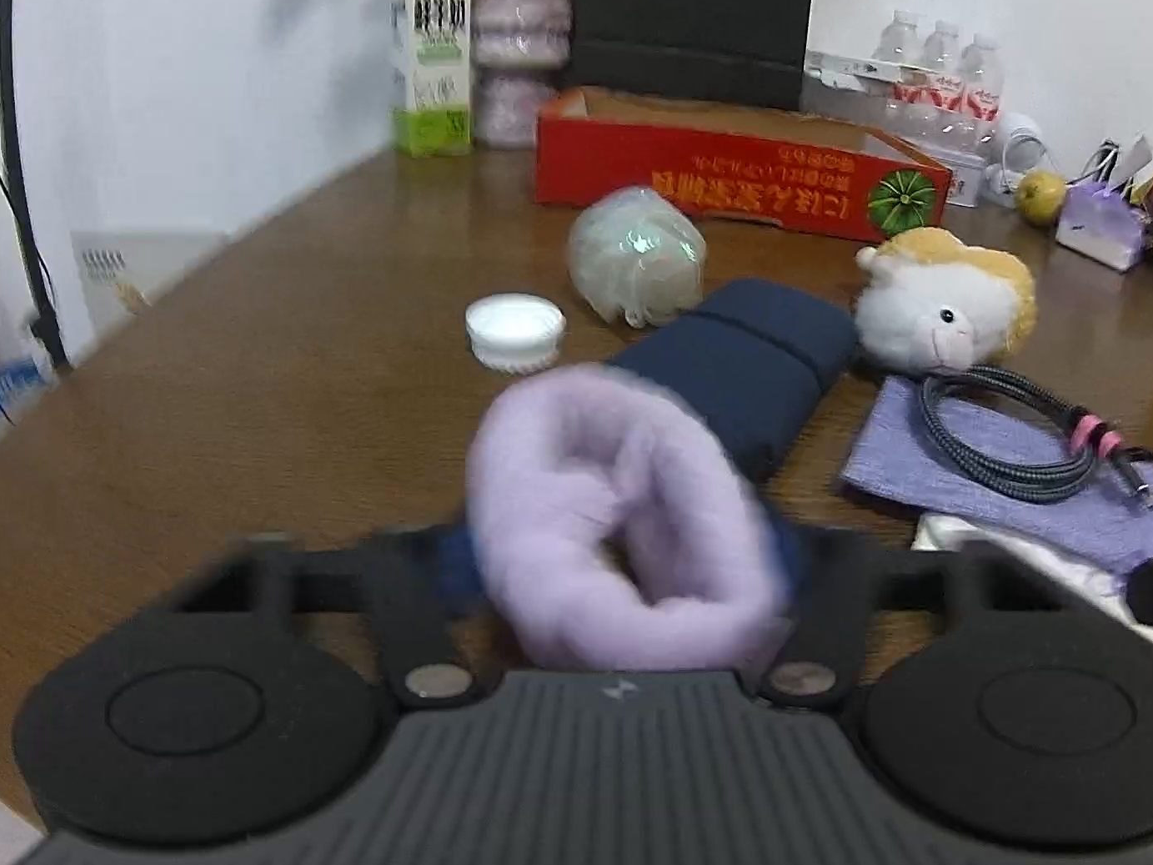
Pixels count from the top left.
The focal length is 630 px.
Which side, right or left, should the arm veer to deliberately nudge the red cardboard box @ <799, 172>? Right.
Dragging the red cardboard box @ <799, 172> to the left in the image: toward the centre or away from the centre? Toward the centre.
